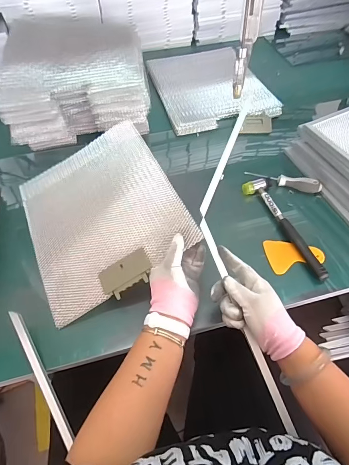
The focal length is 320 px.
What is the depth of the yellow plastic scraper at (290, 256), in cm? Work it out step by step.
Edge pixels: (266, 257), (325, 257)
Actual size across the line of sight ≈ 11.0 cm
Size in the image = 325 - 266 = 59 px
Depth = focal length × actual size / size in the image = 320 × 11.0 / 59 = 59.7 cm
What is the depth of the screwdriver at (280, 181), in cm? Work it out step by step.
Edge pixels: (244, 173), (322, 187)
Actual size across the line of sight ≈ 17.0 cm
Size in the image = √((322 - 244)² + (187 - 173)²) = 79 px
Depth = focal length × actual size / size in the image = 320 × 17.0 / 79 = 68.9 cm
